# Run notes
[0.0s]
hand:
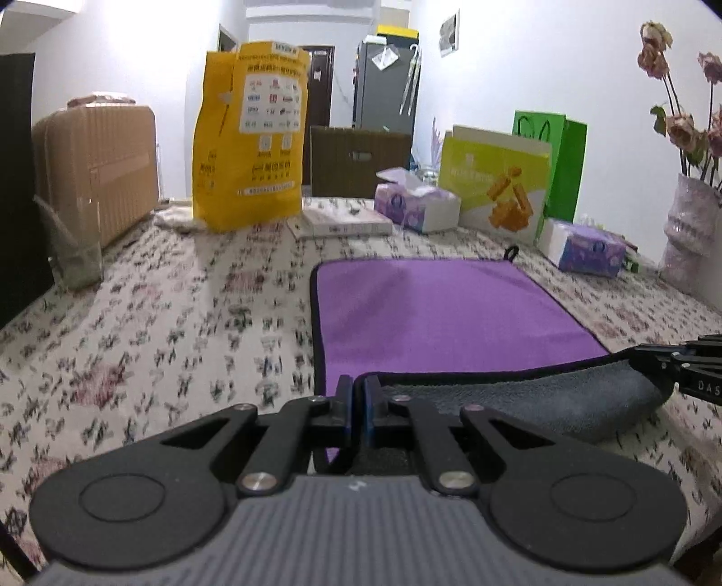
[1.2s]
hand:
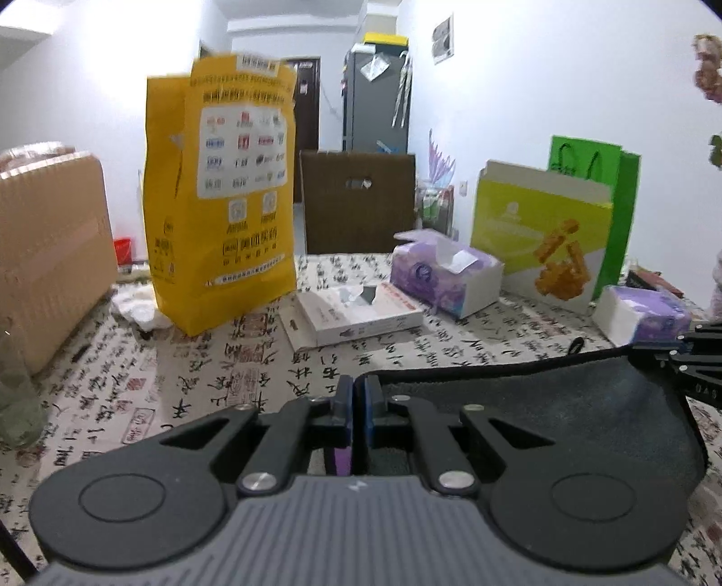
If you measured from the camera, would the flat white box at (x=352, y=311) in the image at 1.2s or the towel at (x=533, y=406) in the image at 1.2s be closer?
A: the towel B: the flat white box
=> A
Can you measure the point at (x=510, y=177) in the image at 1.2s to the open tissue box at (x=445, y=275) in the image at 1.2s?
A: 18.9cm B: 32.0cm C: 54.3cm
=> A
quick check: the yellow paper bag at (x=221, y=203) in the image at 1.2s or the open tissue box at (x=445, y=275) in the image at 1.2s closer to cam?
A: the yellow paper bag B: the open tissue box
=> A
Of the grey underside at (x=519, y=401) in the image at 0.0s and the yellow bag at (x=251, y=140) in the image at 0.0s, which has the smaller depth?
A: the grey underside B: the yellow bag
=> A
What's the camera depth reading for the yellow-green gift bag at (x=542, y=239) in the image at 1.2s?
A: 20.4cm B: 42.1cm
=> B
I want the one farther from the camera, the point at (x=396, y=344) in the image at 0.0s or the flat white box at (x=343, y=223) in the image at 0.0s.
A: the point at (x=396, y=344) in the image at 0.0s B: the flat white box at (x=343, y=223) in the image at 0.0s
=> B
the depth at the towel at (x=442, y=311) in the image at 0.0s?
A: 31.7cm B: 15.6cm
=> A
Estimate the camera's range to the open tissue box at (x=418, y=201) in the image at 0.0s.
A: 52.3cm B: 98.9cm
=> A
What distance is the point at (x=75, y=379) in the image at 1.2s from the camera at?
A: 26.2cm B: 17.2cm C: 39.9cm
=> A
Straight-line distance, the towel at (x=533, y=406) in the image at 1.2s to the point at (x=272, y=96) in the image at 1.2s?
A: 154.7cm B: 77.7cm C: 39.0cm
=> C
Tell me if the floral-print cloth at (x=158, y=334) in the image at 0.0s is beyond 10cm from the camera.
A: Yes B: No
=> A
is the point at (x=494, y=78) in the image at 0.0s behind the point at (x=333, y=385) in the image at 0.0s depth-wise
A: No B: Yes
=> B
